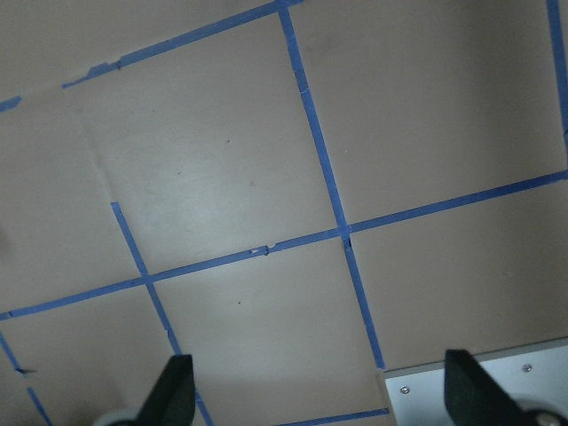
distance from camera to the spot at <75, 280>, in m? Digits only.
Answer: 0.515
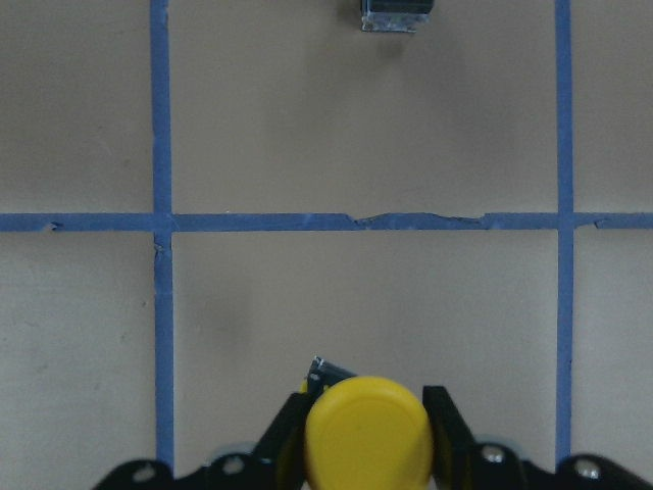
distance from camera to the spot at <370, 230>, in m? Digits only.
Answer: 0.275
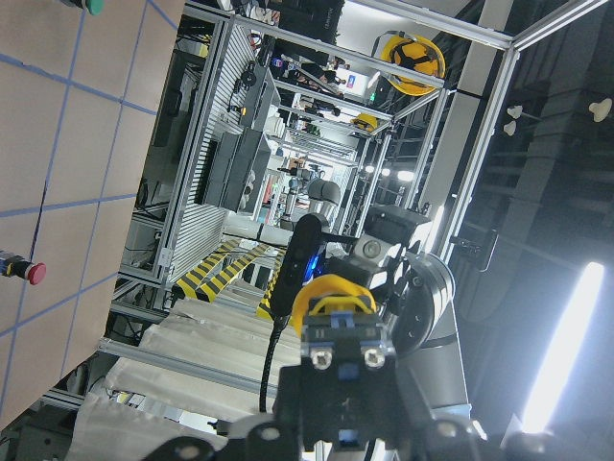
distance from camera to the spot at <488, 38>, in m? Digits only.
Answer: 1.228
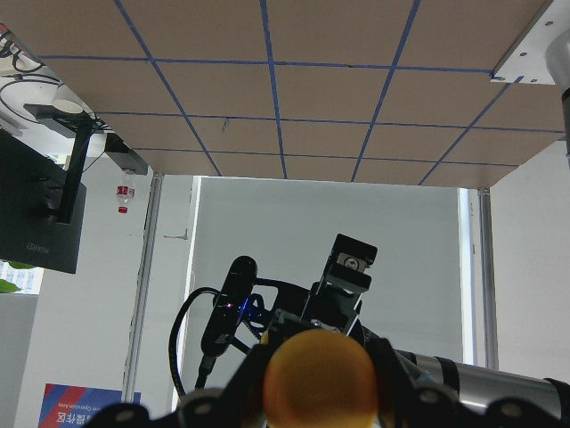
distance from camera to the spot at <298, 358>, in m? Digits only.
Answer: 0.135
